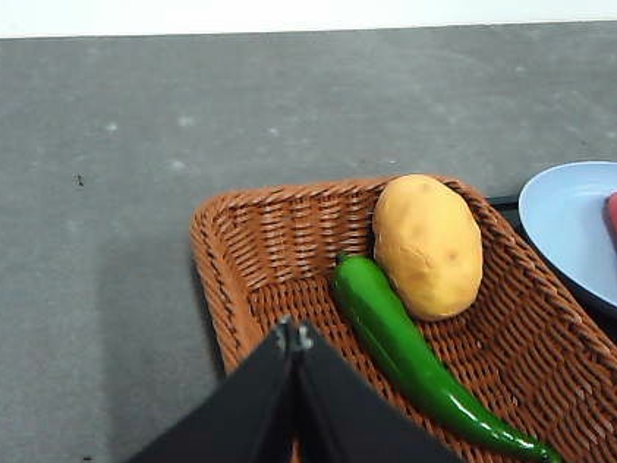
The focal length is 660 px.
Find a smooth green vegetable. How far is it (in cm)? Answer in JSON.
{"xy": [368, 302], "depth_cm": 37.9}
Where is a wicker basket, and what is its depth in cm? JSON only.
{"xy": [525, 347], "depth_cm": 37.2}
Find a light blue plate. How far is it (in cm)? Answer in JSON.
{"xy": [562, 207], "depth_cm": 53.7}
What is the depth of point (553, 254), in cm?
48.8
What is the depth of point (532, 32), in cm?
85.2
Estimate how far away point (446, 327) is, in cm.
40.9
